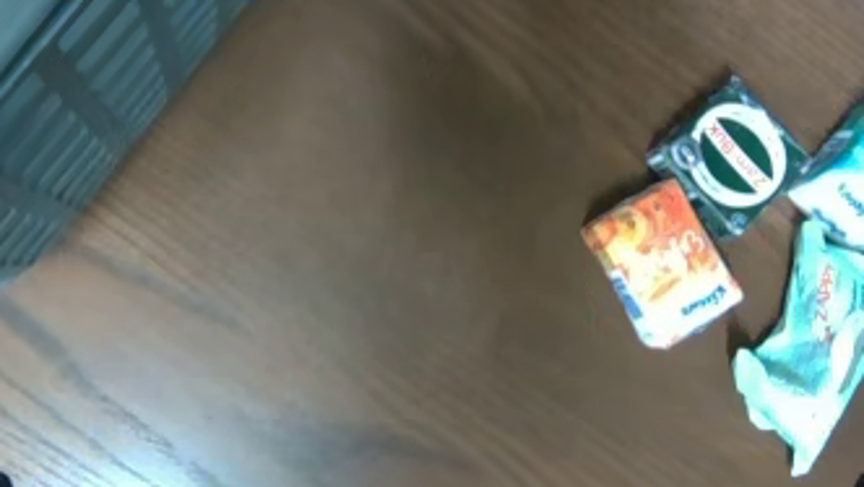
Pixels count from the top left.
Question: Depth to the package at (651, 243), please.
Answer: 16.9 in.

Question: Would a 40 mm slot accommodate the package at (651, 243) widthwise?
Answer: No.

